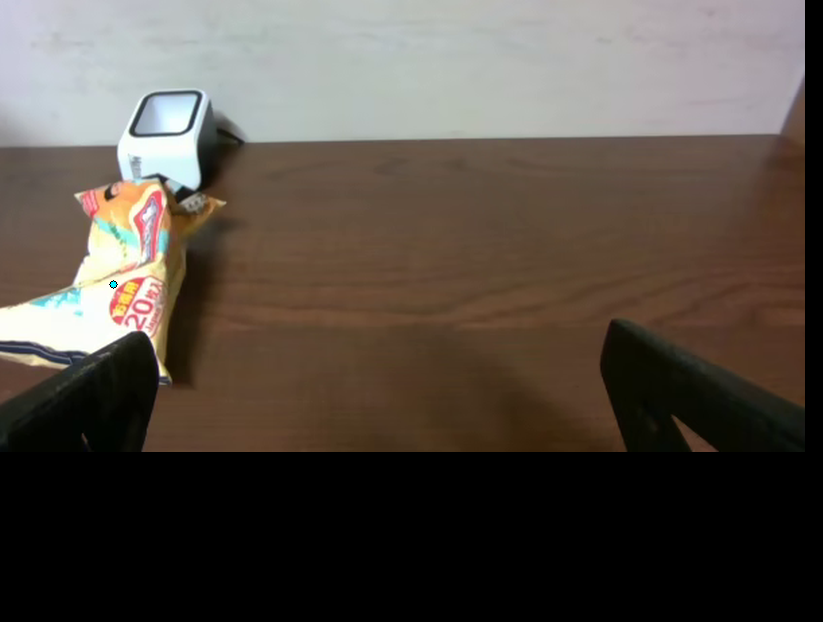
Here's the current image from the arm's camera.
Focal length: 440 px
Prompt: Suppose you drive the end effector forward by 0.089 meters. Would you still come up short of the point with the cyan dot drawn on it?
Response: Yes.

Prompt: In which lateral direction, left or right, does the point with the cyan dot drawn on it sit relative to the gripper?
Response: left

